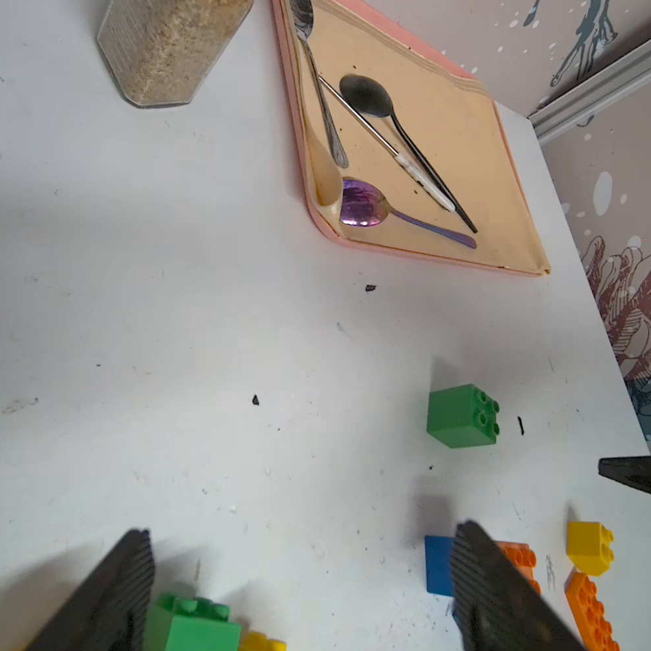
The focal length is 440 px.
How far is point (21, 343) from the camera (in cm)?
19.3
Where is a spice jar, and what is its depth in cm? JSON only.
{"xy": [179, 4], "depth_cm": 21.0}
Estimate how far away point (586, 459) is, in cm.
48.8
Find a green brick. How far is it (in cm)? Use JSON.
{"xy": [464, 409], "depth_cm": 32.3}
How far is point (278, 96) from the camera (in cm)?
35.4
